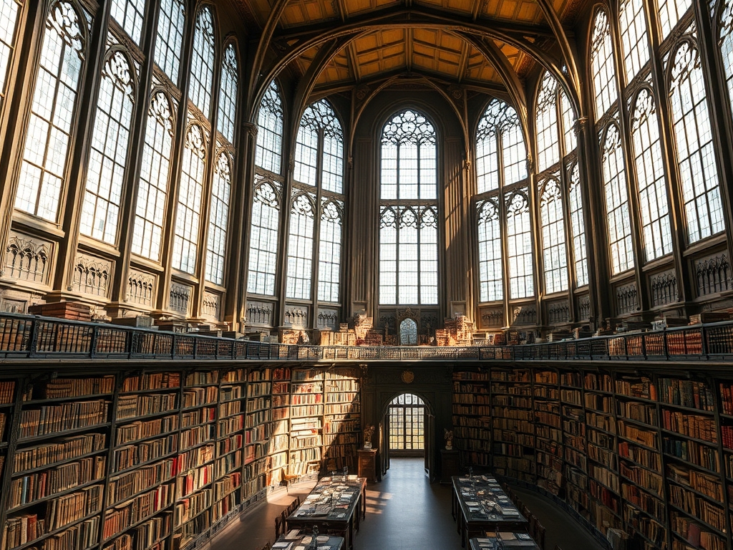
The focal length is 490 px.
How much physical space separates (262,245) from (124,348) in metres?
13.7

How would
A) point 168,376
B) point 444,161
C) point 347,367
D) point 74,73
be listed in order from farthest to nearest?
1. point 444,161
2. point 347,367
3. point 74,73
4. point 168,376

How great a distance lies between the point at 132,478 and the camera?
8.27m

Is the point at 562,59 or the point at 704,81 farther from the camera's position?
the point at 562,59

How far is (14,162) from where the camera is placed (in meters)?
9.56

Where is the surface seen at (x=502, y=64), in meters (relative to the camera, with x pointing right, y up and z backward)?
(6.08, 9.41, -21.35)

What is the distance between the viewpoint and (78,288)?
11.5 m

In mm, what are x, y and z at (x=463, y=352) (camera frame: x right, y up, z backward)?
(3402, -2703, -16771)

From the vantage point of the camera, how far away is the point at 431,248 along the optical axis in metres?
24.3

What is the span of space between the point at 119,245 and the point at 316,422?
829 cm

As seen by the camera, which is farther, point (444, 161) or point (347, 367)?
point (444, 161)

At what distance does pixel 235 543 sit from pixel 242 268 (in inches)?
405

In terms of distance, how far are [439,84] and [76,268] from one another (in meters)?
19.2

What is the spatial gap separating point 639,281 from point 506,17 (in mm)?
12694

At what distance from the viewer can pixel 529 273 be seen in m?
21.0

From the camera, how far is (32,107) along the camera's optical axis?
1026 centimetres

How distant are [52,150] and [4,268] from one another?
285cm

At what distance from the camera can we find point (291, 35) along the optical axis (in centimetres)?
2076

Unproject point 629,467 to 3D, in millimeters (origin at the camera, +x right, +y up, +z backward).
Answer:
(5154, -3763, -9156)

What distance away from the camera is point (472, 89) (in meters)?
24.3

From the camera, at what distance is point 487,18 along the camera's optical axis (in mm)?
20135

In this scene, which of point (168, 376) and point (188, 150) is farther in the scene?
point (188, 150)

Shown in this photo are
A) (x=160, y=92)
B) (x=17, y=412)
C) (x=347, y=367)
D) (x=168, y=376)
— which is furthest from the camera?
(x=347, y=367)
